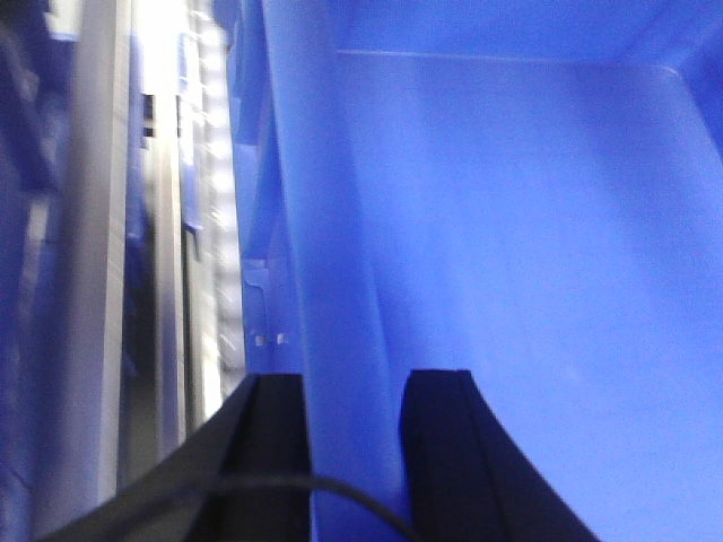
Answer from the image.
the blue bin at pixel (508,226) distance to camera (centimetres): 30.2
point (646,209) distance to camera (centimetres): 32.5
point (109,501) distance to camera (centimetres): 6.8
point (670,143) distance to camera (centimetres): 35.6
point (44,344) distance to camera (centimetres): 31.2
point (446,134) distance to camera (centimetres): 31.4
